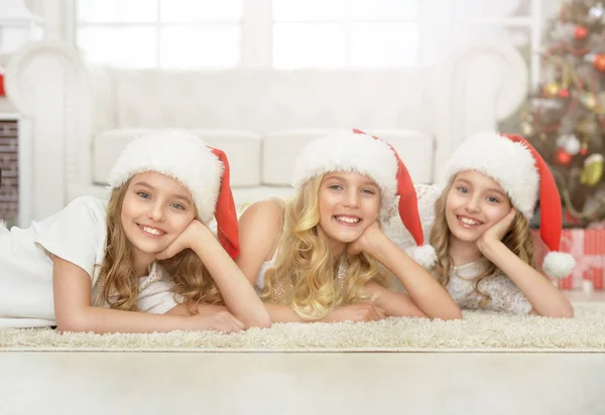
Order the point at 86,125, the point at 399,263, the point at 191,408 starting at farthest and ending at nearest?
the point at 86,125 → the point at 399,263 → the point at 191,408

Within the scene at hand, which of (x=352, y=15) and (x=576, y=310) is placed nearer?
(x=576, y=310)

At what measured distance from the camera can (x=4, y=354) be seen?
1048 mm

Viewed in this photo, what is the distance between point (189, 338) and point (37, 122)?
5.43ft

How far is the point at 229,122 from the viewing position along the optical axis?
2928 millimetres

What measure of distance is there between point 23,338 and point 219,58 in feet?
8.42

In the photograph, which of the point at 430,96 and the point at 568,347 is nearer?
the point at 568,347

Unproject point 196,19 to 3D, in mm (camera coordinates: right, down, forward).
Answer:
(-545, -964, 3469)

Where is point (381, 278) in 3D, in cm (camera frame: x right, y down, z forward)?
(18, 16, 152)

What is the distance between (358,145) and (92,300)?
2.01 feet

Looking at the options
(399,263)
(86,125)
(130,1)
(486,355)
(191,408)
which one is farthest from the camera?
(130,1)

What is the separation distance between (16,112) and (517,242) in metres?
2.63

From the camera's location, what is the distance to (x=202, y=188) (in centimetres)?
127

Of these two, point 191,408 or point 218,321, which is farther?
point 218,321

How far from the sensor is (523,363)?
1.03 m

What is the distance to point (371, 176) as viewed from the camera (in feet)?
4.57

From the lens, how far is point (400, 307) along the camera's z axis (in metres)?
1.40

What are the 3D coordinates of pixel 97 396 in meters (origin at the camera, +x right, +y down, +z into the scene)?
(-0.27, 0.25, 0.89)

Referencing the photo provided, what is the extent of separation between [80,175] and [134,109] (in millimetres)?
551

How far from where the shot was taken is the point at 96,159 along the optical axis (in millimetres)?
2451

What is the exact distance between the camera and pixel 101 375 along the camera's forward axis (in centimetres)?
95

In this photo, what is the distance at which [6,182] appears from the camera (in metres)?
3.20

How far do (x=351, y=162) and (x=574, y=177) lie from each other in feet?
6.79
